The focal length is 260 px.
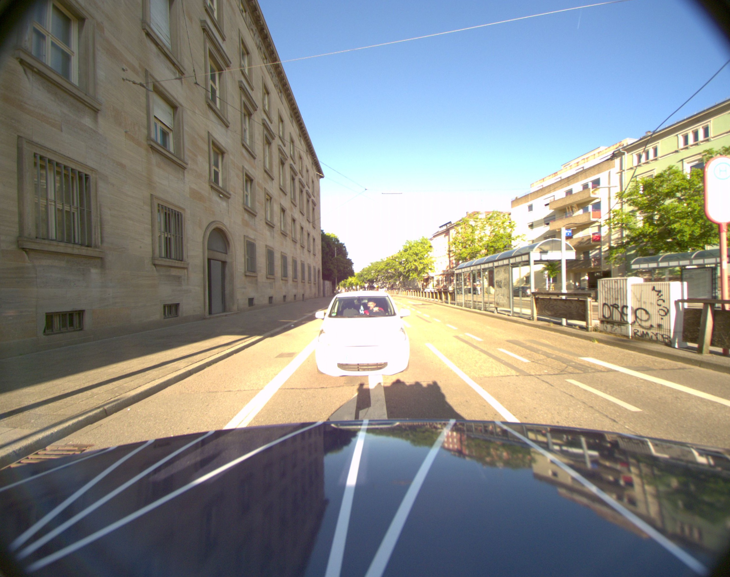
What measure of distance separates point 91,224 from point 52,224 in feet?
2.32

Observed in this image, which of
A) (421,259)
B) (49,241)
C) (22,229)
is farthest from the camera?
(421,259)

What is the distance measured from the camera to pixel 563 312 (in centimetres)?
803

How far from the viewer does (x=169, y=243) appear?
400 inches

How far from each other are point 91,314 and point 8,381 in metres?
2.87

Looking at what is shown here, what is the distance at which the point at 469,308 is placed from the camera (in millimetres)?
16393

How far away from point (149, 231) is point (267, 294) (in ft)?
34.2

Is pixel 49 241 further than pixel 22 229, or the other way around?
pixel 49 241

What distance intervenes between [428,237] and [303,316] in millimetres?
59031

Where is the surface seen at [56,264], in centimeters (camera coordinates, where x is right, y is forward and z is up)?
(-742, 614, 64)

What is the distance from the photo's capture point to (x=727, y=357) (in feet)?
14.4

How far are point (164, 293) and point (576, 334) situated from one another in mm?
13719

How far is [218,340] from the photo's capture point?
26.8 ft

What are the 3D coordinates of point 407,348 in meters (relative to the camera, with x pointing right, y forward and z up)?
(0.70, 4.44, -1.00)

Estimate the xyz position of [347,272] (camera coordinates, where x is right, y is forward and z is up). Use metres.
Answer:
(-4.55, 63.02, 4.75)

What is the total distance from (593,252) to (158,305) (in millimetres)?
41686

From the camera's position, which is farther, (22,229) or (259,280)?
(259,280)

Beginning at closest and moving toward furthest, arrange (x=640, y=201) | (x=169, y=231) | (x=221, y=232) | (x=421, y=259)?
(x=169, y=231) < (x=221, y=232) < (x=640, y=201) < (x=421, y=259)

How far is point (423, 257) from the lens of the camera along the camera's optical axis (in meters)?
63.7

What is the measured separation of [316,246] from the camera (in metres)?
37.0

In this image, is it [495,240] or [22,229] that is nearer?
[22,229]

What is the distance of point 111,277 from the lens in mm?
7466

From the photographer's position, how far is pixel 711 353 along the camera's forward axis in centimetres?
460
